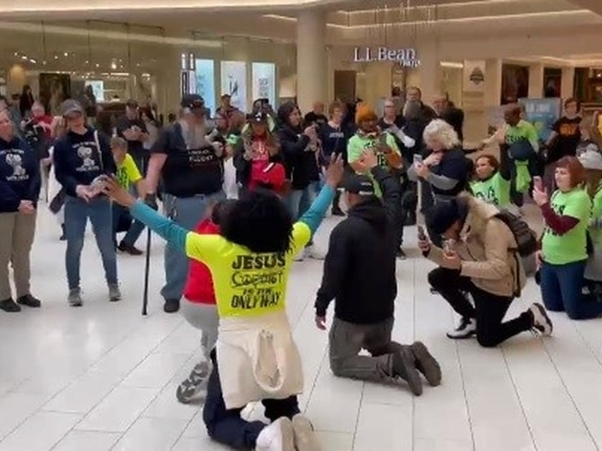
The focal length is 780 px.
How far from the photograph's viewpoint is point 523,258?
19.3 feet

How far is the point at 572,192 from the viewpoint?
549 cm

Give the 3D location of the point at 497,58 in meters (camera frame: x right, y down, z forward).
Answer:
(4.97, -4.23, 19.98)

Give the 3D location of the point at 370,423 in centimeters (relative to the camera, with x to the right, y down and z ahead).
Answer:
(34, 96, 382)

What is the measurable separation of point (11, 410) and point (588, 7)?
11.1 metres

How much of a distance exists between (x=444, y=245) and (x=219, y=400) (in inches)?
87.0

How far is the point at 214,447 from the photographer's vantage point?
11.5 ft

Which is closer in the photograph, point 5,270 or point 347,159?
point 5,270

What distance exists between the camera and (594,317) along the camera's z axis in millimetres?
5687

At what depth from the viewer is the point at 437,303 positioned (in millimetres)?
6119

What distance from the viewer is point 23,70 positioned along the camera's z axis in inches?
667

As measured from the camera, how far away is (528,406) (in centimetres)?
407

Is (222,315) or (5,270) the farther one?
(5,270)

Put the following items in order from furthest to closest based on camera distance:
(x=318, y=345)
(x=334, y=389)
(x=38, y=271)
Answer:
1. (x=38, y=271)
2. (x=318, y=345)
3. (x=334, y=389)

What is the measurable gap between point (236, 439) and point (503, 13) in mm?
15502

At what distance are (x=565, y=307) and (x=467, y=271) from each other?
135 cm

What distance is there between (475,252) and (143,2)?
10.5 metres

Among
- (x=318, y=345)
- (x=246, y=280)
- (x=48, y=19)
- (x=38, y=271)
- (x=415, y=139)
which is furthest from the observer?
(x=48, y=19)

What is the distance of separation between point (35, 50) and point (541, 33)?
1157 centimetres

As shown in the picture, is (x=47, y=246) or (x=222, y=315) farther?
(x=47, y=246)

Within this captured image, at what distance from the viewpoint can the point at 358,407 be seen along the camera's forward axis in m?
4.01

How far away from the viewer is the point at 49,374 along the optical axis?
175 inches

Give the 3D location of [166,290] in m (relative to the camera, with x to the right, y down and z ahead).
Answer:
(-1.01, 0.49, 5.84)
